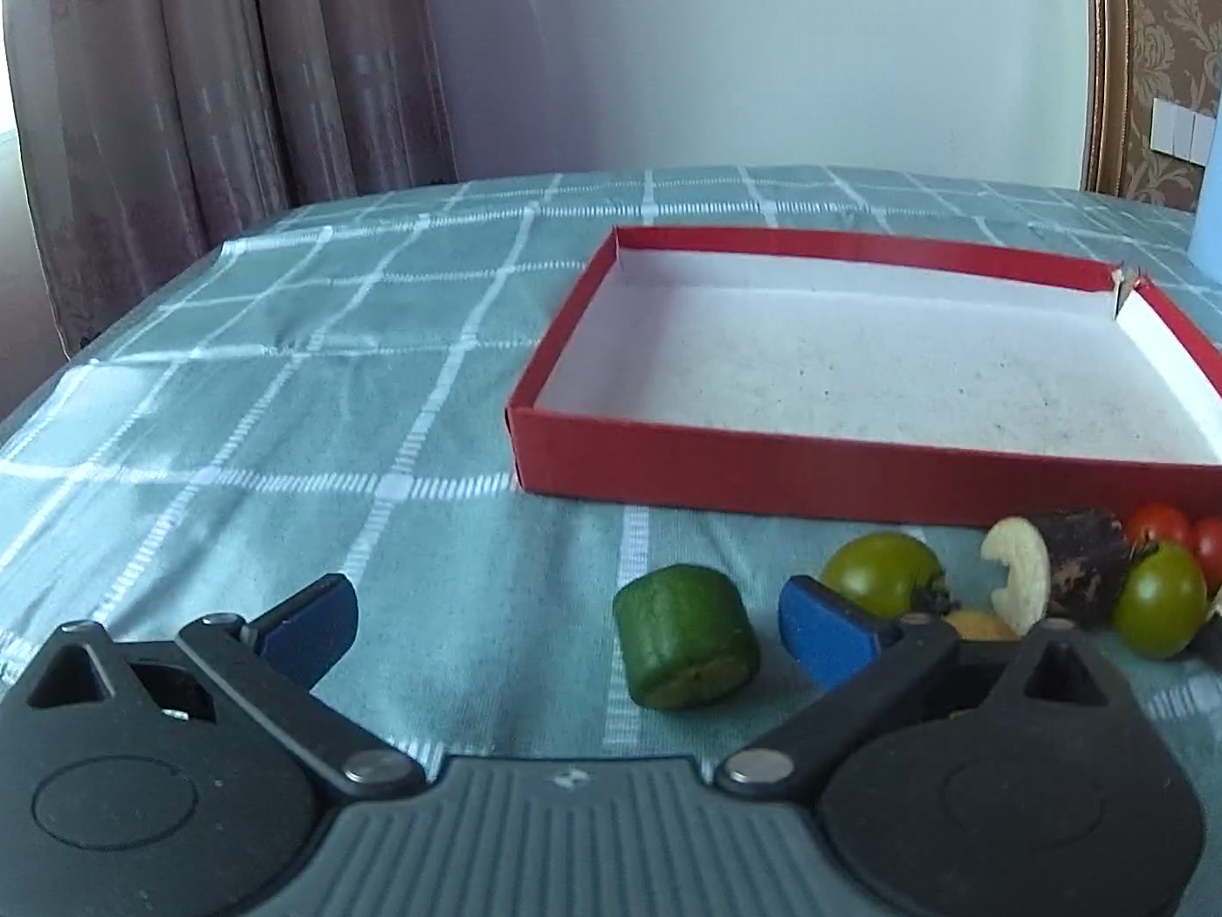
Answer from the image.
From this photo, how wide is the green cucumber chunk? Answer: 3.2 centimetres
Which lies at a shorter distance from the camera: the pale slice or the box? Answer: the pale slice
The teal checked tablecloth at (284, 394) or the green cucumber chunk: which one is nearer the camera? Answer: the green cucumber chunk
